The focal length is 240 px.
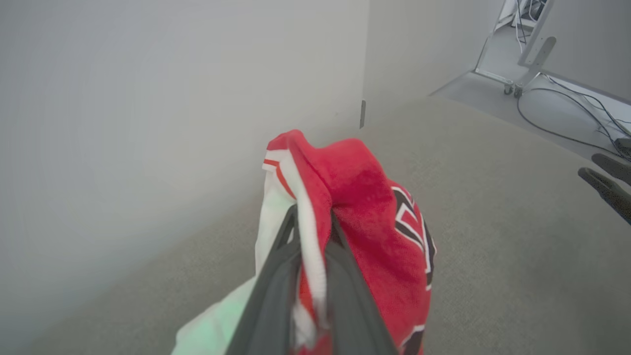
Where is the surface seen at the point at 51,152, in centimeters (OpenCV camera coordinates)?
(-33.6, -2.3, 29.4)

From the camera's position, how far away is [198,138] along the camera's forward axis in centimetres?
42.9

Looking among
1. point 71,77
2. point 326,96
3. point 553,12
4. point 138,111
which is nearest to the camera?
point 71,77

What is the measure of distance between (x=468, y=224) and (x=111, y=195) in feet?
1.781

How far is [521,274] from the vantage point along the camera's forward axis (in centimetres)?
29.3

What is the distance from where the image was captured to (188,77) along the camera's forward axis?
1.187 feet

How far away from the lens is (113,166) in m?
0.356

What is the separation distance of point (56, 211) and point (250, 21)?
0.405 metres

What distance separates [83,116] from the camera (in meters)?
0.299

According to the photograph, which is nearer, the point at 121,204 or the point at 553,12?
the point at 121,204

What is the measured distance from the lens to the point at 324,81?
57.3 centimetres

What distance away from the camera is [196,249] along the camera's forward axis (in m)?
0.340

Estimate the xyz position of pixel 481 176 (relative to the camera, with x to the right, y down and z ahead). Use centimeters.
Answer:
(27.7, 1.1, 39.5)

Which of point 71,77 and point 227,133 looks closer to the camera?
point 71,77

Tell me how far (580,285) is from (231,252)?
1.486ft

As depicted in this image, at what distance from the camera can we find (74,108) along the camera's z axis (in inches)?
11.29

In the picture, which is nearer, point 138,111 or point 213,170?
point 138,111

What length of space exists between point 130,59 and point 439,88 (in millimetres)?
1182

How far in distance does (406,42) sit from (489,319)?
2.482 ft

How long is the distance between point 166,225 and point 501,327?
0.554m

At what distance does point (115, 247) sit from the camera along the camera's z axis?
0.427 metres

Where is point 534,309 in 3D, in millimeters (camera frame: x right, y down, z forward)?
(257, 163, 268)

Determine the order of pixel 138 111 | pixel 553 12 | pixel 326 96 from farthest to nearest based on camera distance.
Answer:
1. pixel 553 12
2. pixel 326 96
3. pixel 138 111
